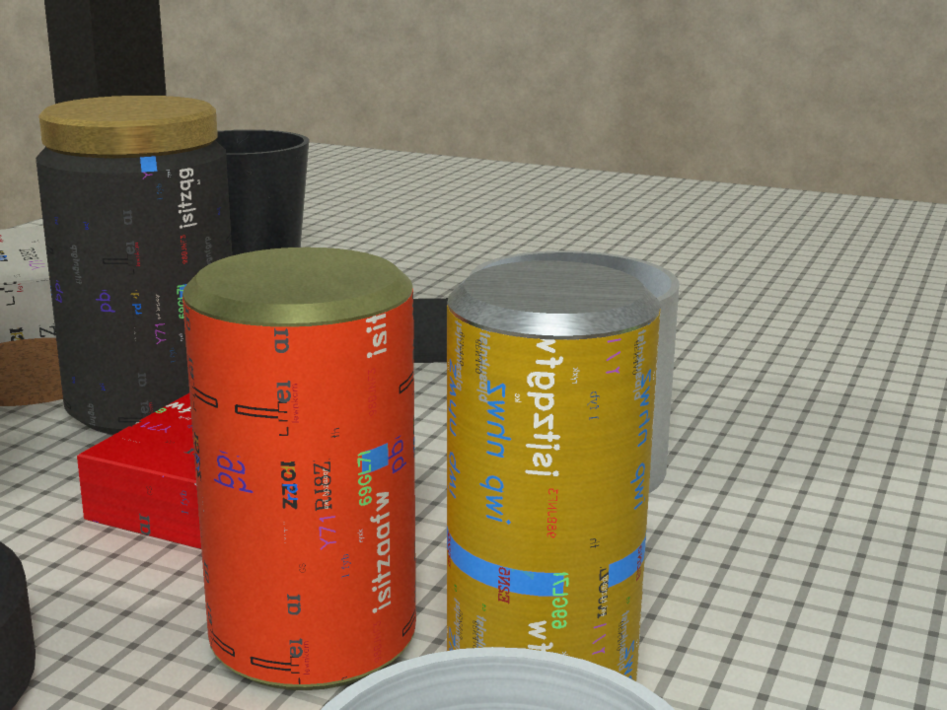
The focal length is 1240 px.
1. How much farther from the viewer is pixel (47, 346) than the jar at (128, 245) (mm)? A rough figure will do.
Pixel (47, 346) is 132 mm farther back.
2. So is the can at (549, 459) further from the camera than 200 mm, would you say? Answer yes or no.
Yes.
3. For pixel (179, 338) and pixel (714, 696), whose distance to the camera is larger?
It's pixel (179, 338).
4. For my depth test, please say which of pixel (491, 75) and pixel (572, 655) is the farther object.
Pixel (491, 75).
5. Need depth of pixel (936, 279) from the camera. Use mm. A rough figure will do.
Roughly 788 mm from the viewpoint.
